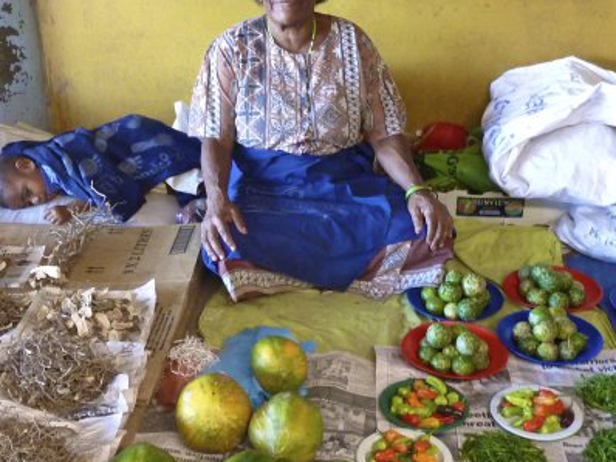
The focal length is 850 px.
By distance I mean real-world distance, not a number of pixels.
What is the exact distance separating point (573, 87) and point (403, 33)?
0.83 meters

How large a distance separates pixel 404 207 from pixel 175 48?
61.6 inches

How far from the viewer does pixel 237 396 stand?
7.34 ft

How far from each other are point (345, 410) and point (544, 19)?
7.29 feet

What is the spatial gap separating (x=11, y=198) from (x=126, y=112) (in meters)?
0.93

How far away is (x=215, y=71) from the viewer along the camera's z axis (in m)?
3.14

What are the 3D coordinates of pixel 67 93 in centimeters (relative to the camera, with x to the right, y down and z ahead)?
(-119, -68, 416)

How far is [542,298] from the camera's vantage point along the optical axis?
2935mm

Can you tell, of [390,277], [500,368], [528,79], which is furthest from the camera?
[528,79]

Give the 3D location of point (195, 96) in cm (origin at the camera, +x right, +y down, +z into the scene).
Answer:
(-42, -50, 320)

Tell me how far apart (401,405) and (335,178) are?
1.06 m

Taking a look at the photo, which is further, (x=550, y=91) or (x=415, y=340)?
(x=550, y=91)

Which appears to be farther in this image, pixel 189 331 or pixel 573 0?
pixel 573 0

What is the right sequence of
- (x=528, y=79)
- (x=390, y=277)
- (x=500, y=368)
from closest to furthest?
1. (x=500, y=368)
2. (x=390, y=277)
3. (x=528, y=79)

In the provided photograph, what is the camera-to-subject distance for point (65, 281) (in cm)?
283

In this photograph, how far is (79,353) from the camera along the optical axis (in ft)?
7.51

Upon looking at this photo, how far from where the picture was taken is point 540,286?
9.76 ft

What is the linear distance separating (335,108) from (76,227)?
1040 mm

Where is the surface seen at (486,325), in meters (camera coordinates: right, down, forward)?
(0.60, 0.32, 2.94)

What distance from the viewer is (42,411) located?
2202mm

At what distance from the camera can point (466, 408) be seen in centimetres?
242

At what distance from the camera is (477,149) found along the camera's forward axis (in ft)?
12.2

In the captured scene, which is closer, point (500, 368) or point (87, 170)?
point (500, 368)
